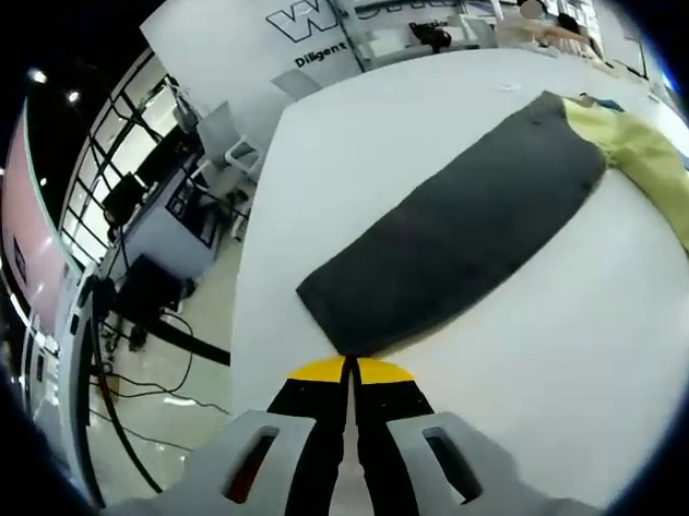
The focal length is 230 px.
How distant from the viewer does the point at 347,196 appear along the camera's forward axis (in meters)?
0.22

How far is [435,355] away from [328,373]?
62 millimetres

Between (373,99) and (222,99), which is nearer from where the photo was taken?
(373,99)

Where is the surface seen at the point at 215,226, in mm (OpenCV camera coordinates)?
(-1166, -282, 1852)

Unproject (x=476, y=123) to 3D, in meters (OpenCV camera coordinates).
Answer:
(0.163, -0.167, 0.218)

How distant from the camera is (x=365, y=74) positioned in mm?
645

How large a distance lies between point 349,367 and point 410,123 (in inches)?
11.90

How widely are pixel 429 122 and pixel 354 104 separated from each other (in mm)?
242

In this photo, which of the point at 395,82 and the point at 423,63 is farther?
the point at 423,63

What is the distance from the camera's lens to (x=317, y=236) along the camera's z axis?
0.682ft

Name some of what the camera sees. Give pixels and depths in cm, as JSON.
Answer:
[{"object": "white table", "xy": [324, 158], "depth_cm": 29.7}]

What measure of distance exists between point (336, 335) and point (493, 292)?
100 mm

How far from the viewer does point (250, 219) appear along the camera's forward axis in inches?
11.21

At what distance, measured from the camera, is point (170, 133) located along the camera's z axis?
75.10 inches

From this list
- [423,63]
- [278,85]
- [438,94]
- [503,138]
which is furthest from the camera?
[278,85]

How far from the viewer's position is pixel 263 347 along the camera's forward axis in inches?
6.39

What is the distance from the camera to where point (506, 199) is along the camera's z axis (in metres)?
0.14

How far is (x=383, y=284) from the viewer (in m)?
0.15
